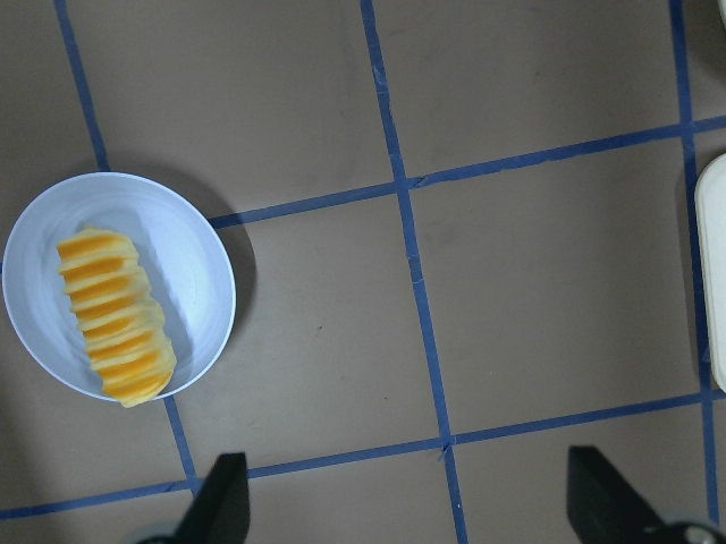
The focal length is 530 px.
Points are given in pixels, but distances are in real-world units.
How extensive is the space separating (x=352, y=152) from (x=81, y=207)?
0.237m

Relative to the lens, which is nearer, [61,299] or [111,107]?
[111,107]

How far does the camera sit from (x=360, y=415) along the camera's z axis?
0.488 metres

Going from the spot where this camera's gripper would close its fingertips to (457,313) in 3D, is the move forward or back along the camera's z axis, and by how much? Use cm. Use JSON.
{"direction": "forward", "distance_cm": 30.6}

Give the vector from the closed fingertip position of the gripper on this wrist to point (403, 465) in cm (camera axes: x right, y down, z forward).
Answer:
(2.4, 12.5, 33.7)

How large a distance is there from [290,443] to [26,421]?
254 mm

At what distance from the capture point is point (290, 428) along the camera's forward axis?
1.618 ft

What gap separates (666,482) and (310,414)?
1.118 feet

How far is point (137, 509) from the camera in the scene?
515 millimetres

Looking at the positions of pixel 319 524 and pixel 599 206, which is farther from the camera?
pixel 319 524

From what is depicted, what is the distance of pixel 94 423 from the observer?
499 mm

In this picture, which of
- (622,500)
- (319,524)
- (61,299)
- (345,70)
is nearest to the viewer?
(622,500)

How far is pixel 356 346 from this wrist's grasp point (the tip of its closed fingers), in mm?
316

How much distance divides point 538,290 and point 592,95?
16.6cm

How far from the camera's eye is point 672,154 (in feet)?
1.427

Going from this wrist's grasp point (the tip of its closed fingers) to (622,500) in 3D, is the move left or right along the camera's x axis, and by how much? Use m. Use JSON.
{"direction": "right", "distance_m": 0.045}

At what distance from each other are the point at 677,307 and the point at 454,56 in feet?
0.951

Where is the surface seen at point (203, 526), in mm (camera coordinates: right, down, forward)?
(-34, 53, 110)

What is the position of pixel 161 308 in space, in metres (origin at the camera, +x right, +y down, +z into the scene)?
(-0.181, 0.033, 0.468)

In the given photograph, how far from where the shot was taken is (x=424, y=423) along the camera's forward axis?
1.601 ft

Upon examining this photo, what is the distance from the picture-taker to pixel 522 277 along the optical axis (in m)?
0.458

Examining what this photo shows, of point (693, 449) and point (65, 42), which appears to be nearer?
point (65, 42)

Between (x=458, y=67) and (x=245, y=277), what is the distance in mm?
252

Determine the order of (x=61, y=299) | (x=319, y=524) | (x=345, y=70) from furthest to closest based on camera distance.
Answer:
(x=319, y=524)
(x=61, y=299)
(x=345, y=70)

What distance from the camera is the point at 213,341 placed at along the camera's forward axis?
1.527ft

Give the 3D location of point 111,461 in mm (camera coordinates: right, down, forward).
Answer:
(-244, 183, 506)

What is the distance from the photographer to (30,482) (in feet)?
1.681
